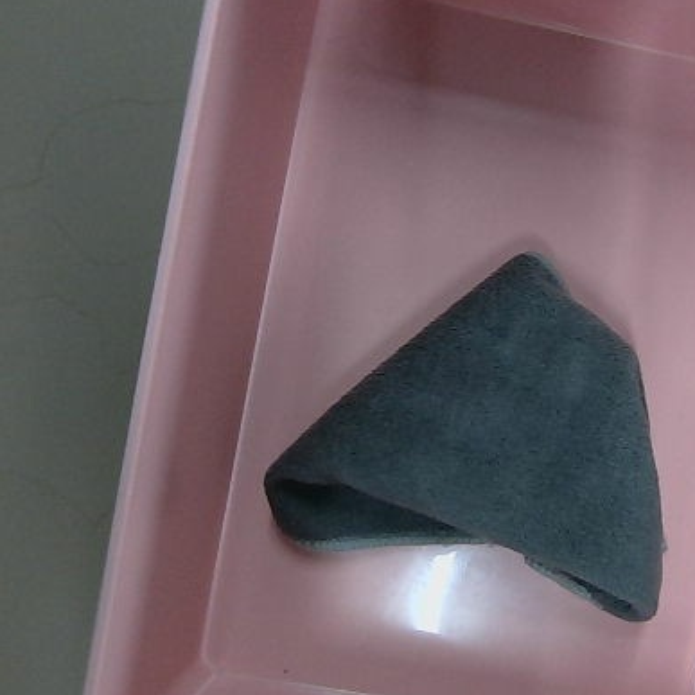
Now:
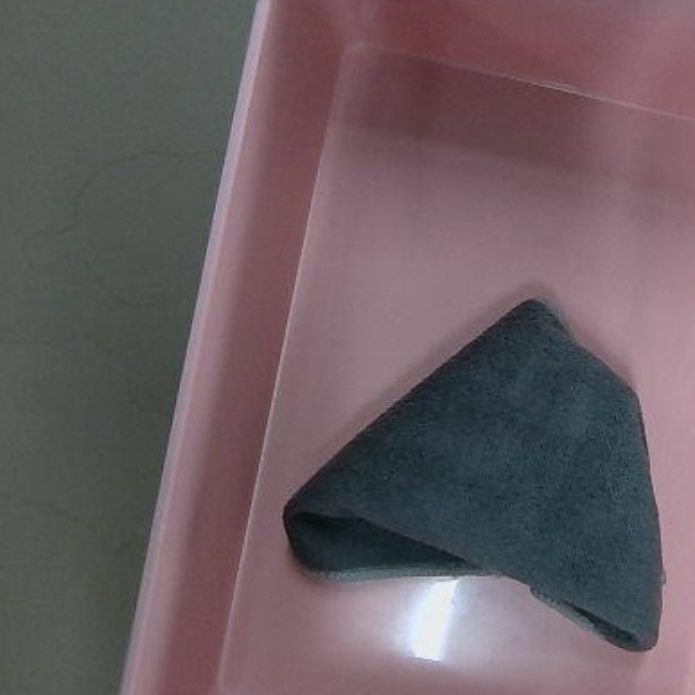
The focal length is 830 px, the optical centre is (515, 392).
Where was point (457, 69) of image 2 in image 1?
[443, 7]
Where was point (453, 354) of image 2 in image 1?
[443, 313]
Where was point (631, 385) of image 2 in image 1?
[629, 343]
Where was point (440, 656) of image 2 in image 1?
[433, 627]
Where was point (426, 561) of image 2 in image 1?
[416, 529]
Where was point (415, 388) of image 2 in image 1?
[403, 349]
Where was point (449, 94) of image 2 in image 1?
[436, 35]
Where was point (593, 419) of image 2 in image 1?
[590, 379]
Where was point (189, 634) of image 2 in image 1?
[166, 606]
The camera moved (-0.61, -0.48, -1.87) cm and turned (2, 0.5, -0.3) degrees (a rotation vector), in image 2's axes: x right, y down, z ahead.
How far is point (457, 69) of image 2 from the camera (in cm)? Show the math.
In image 1: (443, 7)
Lens distortion: small
With the camera's turn undone = (443, 7) rotated by (-2, -0.5, 0.3) degrees = (439, 41)
Disparity in y = 41 − 69 = -28 px
Pixels from centre = 41 − 392 = -351 px
Depth = (focal length × move down − pixels from centre × move ahead) / disparity = (830 × (-0.48) − (-351) × (-1.87)) / (-28) = (-398.4 − 656.37) / (-28) = -1054.77 / (-28) = 37.7 cm
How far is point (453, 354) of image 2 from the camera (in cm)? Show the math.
In image 1: (443, 313)
Lens distortion: small
With the camera's turn undone = (443, 313) rotated by (-2, -0.5, 0.3) degrees = (436, 342)
Disparity in x = 436 − 453 = -17 px
Pixels from centre = 436 − 515 = -79 px
Depth = (focal length × move right − pixels from centre × move ahead) / disparity = (830 × (-0.61) − (-79) × (-1.87)) / (-17) = (-506.3 − 147.73) / (-17) = -654.03 / (-17) = 38.5 cm
